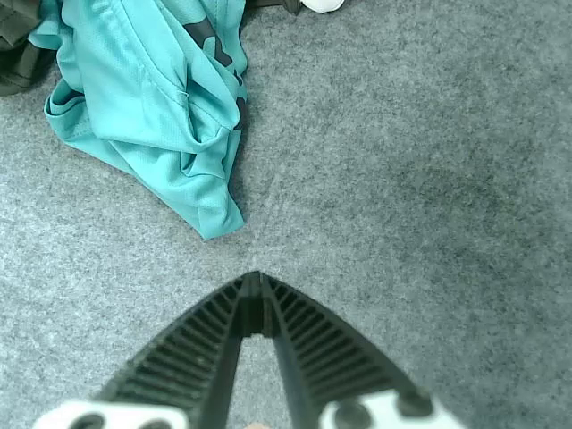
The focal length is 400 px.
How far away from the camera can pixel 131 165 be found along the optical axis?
0.808ft

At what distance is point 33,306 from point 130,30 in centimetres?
19.3

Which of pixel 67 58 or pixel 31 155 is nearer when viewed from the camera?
pixel 67 58

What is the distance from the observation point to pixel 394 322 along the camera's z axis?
268mm

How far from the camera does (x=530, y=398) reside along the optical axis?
266mm

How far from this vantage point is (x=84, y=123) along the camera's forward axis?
10.33 inches

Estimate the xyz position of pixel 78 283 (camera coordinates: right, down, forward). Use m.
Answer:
(-0.140, 0.047, 0.276)

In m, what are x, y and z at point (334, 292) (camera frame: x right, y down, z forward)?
(0.034, 0.052, 0.269)

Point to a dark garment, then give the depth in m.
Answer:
(16,49), 0.254 m

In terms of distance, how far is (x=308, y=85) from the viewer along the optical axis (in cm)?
26.8

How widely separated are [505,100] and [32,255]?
33.3cm

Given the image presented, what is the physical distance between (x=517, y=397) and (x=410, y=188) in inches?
6.09

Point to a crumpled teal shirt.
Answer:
[144, 99]

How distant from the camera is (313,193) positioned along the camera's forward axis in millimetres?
269

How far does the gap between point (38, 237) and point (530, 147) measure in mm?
334

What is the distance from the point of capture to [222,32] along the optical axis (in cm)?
25.4

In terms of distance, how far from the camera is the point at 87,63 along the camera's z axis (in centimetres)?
23.7

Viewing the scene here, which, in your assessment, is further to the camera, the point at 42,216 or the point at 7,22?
the point at 42,216

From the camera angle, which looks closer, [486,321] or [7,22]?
[7,22]
